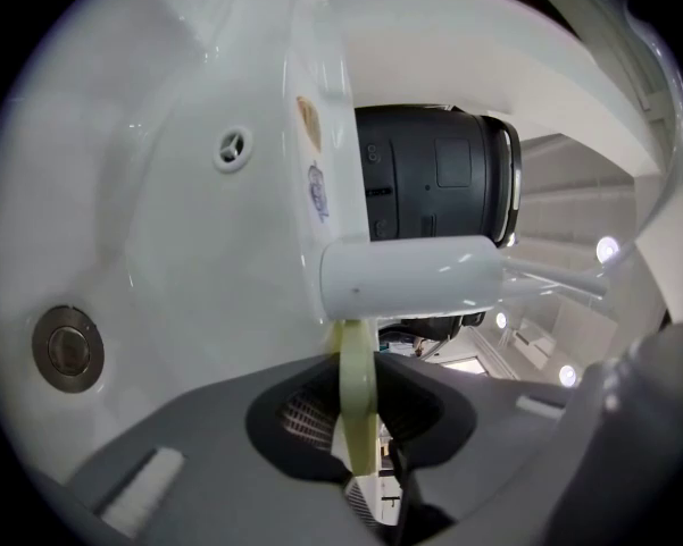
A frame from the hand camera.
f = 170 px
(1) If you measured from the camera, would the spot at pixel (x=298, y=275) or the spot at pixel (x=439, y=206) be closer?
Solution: the spot at pixel (x=298, y=275)
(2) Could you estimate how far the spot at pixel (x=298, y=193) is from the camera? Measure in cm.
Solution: approximately 8.5 centimeters
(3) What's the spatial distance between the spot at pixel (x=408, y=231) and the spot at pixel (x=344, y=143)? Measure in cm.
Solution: approximately 43.4 centimeters
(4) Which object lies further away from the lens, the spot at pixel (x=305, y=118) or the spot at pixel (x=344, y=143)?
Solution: the spot at pixel (x=344, y=143)
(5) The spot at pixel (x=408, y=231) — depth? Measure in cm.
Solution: approximately 52.6 centimeters
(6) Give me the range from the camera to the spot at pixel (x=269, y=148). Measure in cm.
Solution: approximately 7.1 centimeters
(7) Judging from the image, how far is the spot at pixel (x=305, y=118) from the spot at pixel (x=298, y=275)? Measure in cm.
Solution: approximately 10.4 centimeters
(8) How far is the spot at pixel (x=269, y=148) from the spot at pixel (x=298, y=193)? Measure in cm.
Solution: approximately 2.8 centimeters
